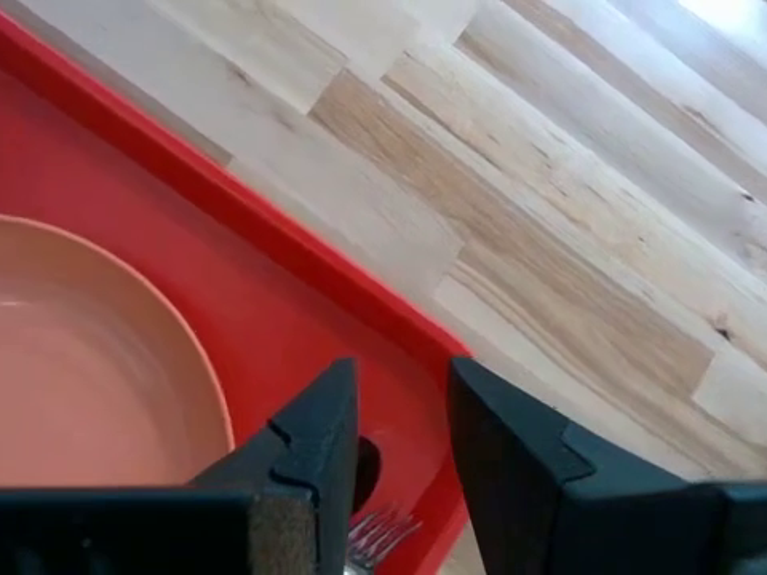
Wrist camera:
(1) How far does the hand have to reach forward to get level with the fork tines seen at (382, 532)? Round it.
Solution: 5 inches
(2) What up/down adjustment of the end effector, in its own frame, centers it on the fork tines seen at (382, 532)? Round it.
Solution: down: 7 inches
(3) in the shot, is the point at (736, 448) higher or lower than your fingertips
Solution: lower
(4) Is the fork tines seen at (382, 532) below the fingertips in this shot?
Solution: yes
